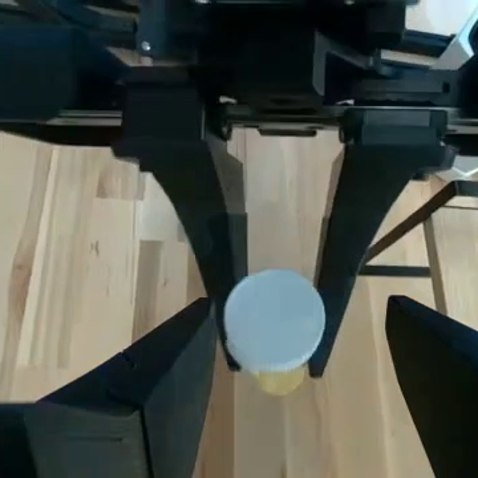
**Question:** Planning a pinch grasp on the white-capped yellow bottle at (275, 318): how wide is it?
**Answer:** About 25 millimetres

